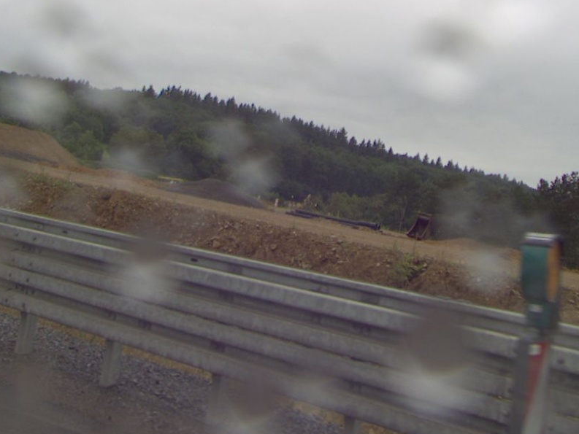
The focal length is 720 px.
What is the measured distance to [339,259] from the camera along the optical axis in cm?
1330

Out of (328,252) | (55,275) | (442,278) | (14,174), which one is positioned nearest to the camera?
(55,275)

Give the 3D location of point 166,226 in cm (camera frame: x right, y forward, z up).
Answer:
(-268, 1561, -19)

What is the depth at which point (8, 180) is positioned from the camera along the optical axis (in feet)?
58.2

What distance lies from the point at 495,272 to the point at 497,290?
2.57 feet

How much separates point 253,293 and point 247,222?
10.5 metres

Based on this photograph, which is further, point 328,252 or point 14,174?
point 14,174

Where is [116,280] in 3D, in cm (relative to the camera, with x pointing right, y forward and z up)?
(-124, 518, -44)

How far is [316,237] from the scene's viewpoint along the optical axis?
14.1 m

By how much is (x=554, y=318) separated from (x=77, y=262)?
7994 mm

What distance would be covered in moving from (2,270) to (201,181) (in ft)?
100

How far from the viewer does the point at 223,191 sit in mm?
35345

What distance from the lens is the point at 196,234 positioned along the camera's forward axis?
49.6 feet

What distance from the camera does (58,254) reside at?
563cm

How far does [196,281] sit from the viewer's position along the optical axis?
4780 mm

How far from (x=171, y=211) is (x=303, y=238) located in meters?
3.46

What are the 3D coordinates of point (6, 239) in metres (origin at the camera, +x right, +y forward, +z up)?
(-2.30, 5.88, -0.17)

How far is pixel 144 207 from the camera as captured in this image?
53.5 ft

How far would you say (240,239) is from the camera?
1454 cm

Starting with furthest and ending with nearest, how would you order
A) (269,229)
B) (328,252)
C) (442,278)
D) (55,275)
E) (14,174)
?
(14,174)
(269,229)
(328,252)
(442,278)
(55,275)

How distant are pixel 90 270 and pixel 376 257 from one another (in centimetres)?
823

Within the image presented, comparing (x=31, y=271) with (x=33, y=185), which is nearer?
(x=31, y=271)

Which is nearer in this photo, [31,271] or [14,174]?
[31,271]
